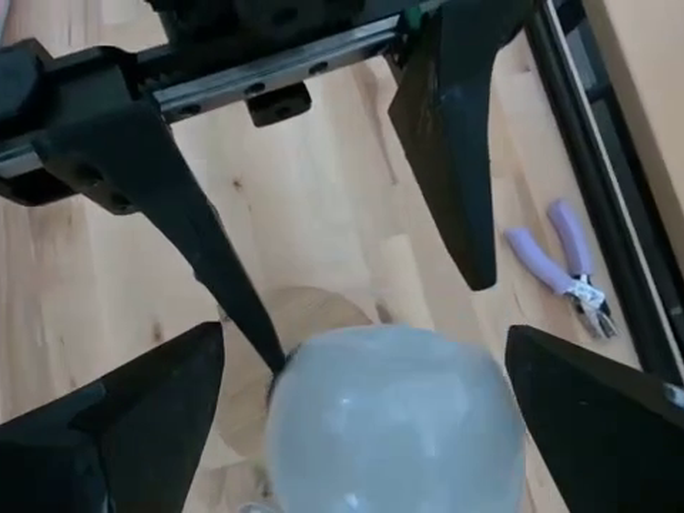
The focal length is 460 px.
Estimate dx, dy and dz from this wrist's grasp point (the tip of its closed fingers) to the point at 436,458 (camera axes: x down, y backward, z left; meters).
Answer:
(0.024, 0.011, -0.014)

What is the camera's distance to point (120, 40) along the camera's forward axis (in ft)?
1.300

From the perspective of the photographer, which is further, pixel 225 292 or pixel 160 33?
pixel 160 33

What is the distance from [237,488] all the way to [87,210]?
0.252 meters

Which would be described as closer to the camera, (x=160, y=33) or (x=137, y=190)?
(x=137, y=190)

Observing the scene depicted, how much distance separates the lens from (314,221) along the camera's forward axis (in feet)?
1.307

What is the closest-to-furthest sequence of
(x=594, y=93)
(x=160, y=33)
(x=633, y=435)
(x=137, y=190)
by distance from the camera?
(x=633, y=435), (x=137, y=190), (x=160, y=33), (x=594, y=93)

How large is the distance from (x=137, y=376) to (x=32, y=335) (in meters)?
0.346

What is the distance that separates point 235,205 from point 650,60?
442 mm

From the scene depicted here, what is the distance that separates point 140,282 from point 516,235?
0.326 m

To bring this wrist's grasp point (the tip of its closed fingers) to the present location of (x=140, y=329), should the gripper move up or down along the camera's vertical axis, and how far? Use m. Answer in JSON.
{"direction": "down", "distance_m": 0.040}

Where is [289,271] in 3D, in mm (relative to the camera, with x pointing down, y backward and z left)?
(13, -387, 44)

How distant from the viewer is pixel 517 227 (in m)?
0.423

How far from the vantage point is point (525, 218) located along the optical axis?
43.1cm

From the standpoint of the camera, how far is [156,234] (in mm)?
375

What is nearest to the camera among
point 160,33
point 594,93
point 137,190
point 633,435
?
point 633,435

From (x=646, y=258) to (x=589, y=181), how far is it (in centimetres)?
8.8

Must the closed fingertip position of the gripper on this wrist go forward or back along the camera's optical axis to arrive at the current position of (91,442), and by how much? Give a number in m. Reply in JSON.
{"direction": "back", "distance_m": 0.055}

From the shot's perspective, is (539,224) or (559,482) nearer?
(559,482)

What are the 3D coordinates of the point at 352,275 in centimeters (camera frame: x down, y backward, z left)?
(1.7, -39.5, -0.9)

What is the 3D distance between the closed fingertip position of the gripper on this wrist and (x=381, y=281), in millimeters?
290

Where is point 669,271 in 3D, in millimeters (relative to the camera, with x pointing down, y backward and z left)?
(14, -445, -310)

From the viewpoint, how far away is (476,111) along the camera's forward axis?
117 millimetres

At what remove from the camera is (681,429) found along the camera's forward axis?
62 millimetres

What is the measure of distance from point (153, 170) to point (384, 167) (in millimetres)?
326

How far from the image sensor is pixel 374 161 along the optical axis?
41.8 cm

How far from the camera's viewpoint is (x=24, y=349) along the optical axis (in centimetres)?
34.2
